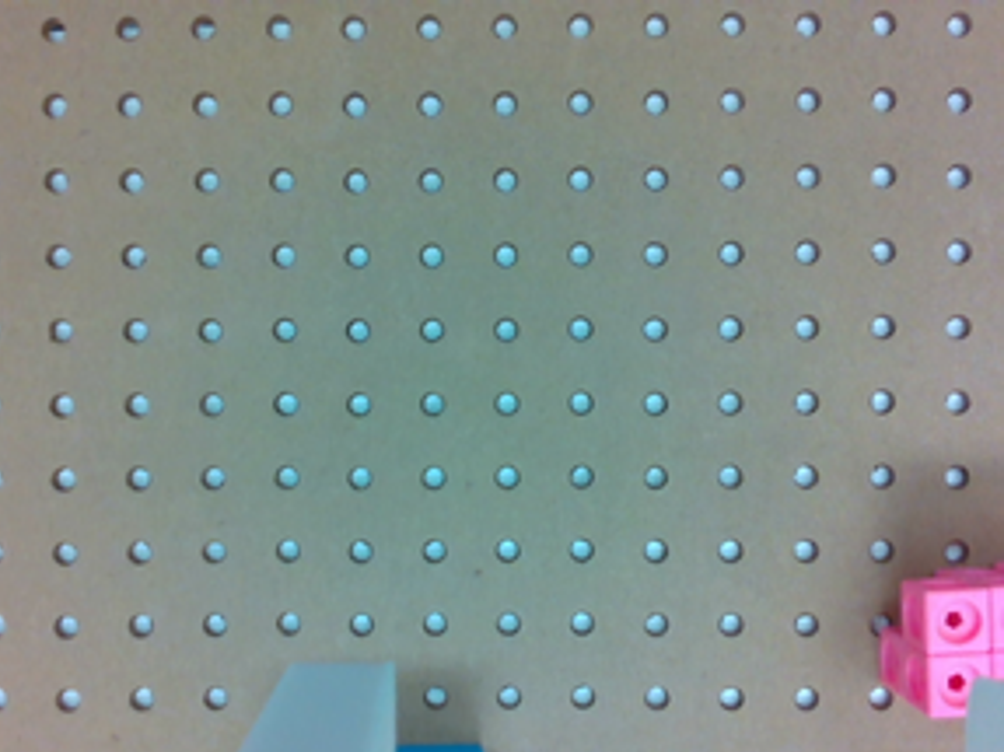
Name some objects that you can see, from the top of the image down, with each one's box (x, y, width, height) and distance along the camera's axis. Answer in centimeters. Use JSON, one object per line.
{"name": "pink plastic cube", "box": [903, 577, 91, 77], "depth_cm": 32.4}
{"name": "pink plastic cube", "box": [882, 630, 115, 87], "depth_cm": 32.4}

